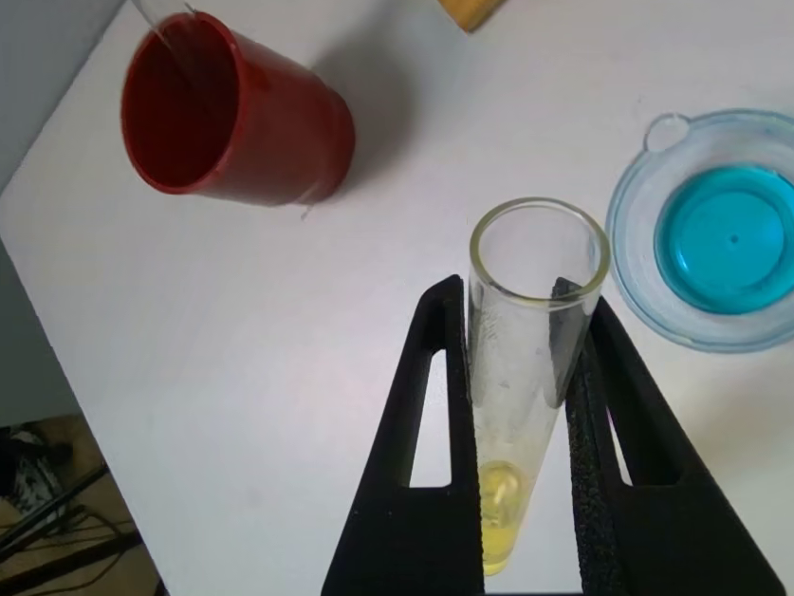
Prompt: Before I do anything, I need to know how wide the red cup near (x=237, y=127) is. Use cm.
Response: 8 centimeters

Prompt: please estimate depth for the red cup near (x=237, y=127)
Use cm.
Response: 26 centimeters

